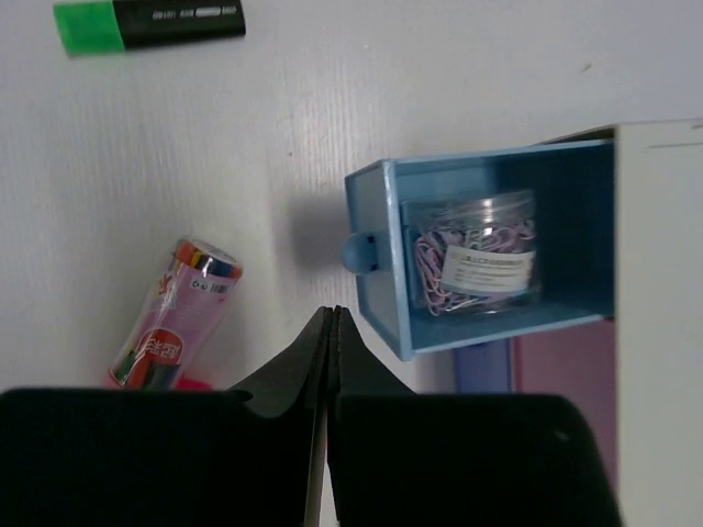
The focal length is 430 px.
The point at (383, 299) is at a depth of 17.5 centimeters.
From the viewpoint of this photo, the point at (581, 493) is 3.0 centimeters away.
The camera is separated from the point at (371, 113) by 30.0 centimeters.
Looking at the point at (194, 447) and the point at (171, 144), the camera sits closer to the point at (194, 447).
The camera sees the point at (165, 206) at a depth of 27.8 centimeters.
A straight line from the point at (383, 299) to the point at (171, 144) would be 18.7 centimeters long.
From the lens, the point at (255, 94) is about 28.2 centimeters away.
